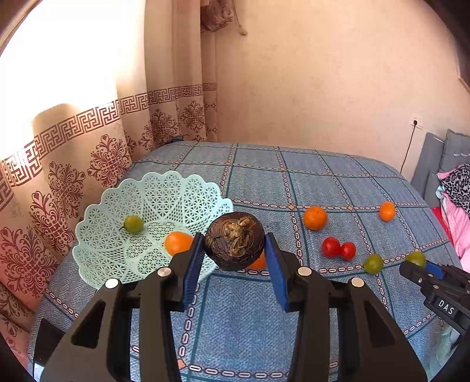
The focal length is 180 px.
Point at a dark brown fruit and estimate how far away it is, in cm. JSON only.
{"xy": [234, 240], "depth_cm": 10.5}
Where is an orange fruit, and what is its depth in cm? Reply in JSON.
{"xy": [315, 218], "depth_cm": 25.1}
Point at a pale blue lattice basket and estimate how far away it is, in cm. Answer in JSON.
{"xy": [170, 202], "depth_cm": 28.7}
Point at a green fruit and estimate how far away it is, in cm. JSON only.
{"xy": [372, 264], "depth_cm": 17.9}
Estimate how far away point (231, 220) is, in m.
0.11
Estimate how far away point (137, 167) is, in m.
0.41
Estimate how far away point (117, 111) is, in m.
0.33
